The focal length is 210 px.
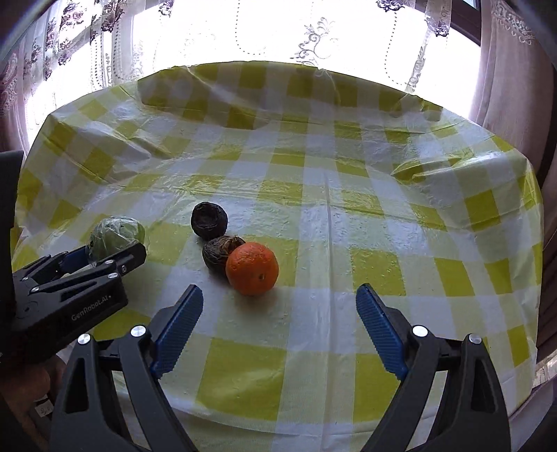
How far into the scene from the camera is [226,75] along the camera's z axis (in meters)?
0.390

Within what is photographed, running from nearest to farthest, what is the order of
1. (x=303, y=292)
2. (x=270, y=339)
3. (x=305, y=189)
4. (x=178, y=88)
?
1. (x=270, y=339)
2. (x=303, y=292)
3. (x=305, y=189)
4. (x=178, y=88)

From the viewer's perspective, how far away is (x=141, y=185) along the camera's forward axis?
0.937 ft

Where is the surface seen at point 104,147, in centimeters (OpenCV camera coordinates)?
(-32.5, -15.4, 27.5)

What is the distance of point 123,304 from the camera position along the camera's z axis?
0.314 ft

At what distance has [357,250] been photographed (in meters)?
0.216

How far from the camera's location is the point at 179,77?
0.378 m

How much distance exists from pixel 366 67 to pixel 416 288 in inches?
19.50

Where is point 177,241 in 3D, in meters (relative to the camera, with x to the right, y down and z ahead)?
(-0.109, 0.011, 0.210)

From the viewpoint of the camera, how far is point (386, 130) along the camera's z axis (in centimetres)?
39.3

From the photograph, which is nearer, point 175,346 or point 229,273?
point 175,346

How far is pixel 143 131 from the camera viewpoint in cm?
34.8

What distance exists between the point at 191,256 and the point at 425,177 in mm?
381

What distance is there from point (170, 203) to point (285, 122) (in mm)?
301

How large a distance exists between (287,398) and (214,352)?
0.063 metres

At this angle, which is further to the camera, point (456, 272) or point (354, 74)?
point (354, 74)

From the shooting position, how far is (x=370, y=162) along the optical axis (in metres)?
0.370
